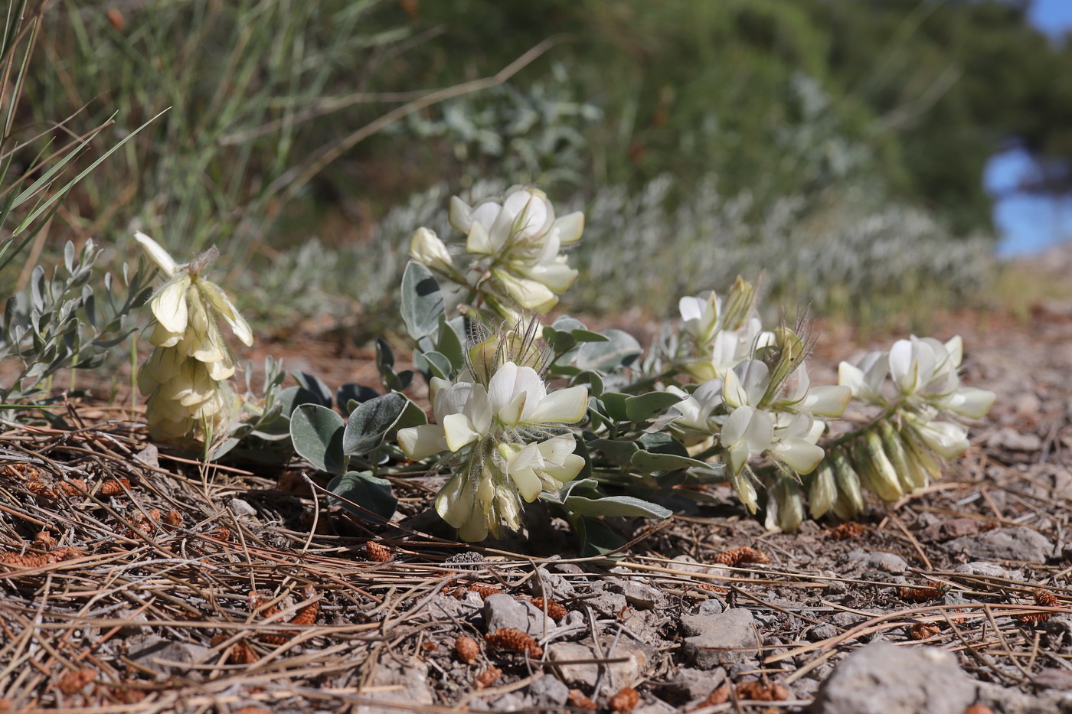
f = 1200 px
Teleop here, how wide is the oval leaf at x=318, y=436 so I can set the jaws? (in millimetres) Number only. 15
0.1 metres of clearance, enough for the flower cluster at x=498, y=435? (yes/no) yes
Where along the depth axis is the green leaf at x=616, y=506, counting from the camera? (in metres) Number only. 0.287
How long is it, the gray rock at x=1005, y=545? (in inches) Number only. 1.2
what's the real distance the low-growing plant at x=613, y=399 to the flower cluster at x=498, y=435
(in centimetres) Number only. 4.5
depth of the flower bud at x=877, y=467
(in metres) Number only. 0.327
